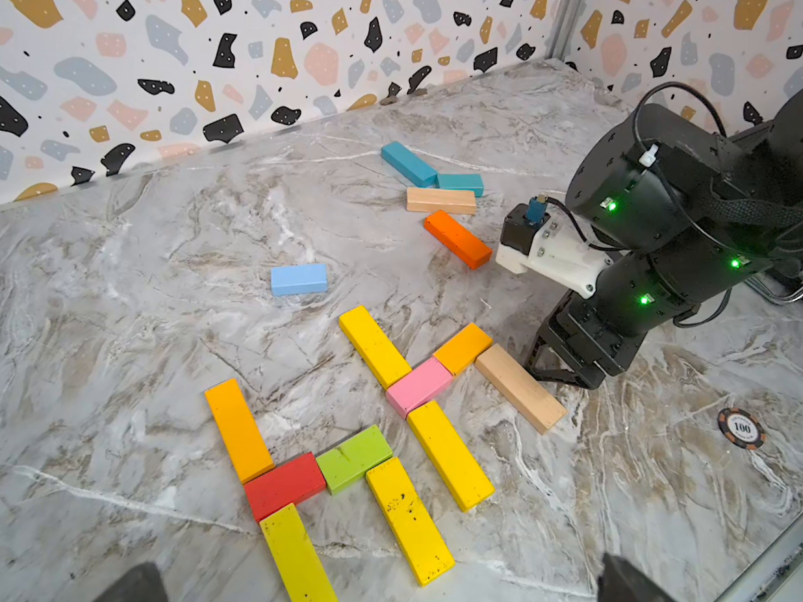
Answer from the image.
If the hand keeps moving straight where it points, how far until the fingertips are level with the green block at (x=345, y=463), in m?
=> 0.218 m
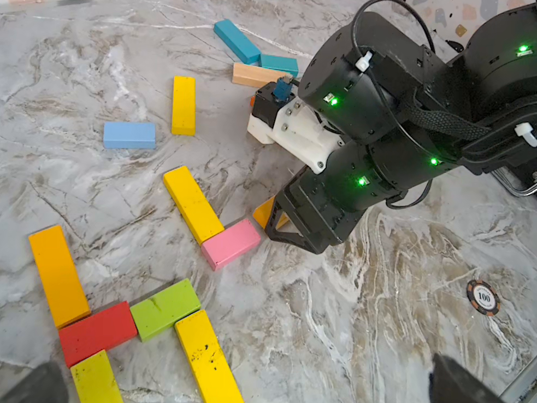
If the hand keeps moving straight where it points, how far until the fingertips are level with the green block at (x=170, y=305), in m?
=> 0.192 m
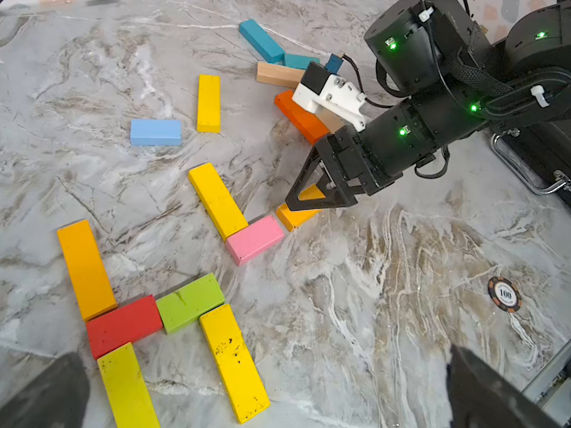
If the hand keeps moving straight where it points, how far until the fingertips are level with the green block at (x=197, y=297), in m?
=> 0.194 m
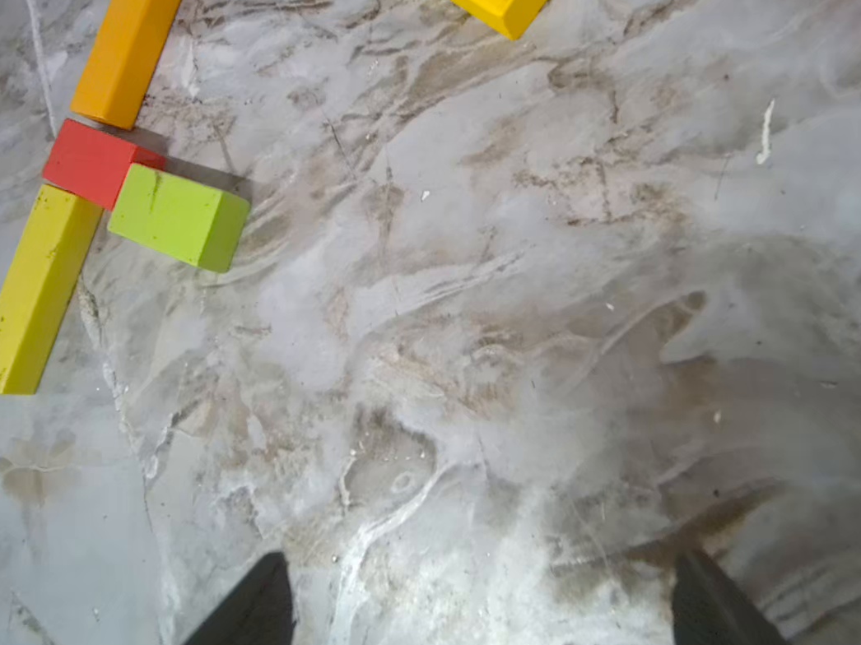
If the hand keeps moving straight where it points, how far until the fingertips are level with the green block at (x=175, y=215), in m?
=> 0.146 m
